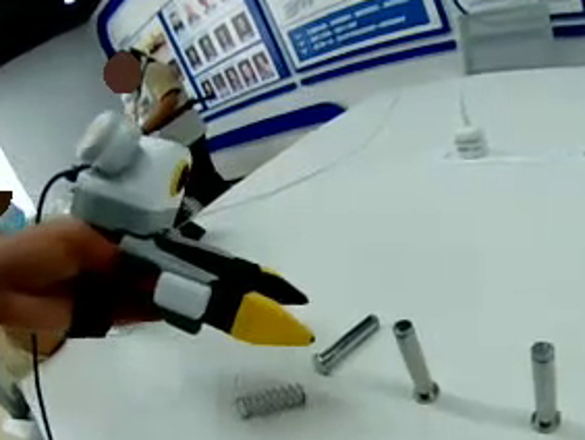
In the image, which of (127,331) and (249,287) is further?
(127,331)

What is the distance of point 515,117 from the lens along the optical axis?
2.084 feet

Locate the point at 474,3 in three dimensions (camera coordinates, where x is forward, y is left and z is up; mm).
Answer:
(1924, -851, 1174)

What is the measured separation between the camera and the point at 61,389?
0.497 meters

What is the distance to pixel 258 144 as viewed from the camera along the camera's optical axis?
3646mm

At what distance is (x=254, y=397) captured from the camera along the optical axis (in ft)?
0.982

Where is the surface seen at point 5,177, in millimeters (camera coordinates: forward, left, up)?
(3584, 2775, 592)

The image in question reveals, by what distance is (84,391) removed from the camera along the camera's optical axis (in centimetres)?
45.7

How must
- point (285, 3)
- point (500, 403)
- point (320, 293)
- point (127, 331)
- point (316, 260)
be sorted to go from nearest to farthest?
point (500, 403) → point (320, 293) → point (316, 260) → point (127, 331) → point (285, 3)

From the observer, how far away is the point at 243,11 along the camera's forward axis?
2.909 metres

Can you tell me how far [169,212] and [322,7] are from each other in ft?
8.510

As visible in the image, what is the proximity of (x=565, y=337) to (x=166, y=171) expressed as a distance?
0.277m

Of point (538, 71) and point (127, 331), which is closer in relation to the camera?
point (127, 331)

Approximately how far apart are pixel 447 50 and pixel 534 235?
2.169m

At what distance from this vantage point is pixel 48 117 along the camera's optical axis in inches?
154.51

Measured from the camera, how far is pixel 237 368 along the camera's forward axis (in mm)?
358

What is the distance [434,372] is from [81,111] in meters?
4.737

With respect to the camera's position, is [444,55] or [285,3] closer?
[444,55]

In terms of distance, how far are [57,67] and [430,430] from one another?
4.938m

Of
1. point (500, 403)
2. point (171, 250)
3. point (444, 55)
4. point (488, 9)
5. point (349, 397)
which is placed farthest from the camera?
point (444, 55)

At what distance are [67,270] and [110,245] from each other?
3.3 centimetres

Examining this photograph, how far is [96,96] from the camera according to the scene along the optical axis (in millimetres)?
4281

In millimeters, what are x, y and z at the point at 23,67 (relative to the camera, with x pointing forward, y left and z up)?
(3740, 2783, 1751)
